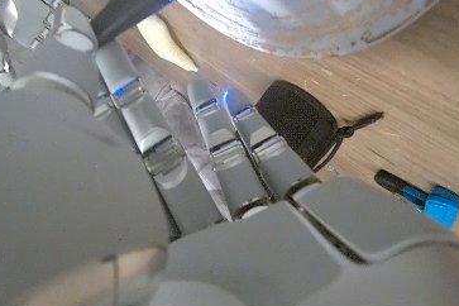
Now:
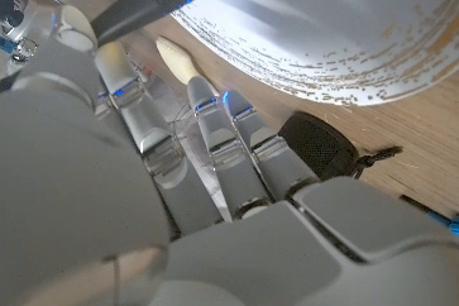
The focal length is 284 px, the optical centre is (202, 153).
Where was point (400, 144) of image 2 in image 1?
[381, 109]
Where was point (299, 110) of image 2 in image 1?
[278, 79]
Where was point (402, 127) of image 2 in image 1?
[385, 87]
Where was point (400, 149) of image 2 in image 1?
[381, 115]
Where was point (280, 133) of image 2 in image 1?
[258, 104]
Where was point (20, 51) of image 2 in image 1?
out of view
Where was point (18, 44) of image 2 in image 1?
out of view
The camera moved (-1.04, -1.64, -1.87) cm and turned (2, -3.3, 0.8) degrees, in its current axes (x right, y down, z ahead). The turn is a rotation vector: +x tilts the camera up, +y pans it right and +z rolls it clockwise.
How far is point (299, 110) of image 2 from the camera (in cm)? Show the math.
Match in image 1: (278, 79)
Lens distortion: small, but non-square pixels can throw off triangulation
Depth ≈ 28.1 cm
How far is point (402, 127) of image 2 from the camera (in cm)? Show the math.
Match in image 1: (385, 87)
Lens distortion: small, but non-square pixels can throw off triangulation
Depth ≈ 18.0 cm
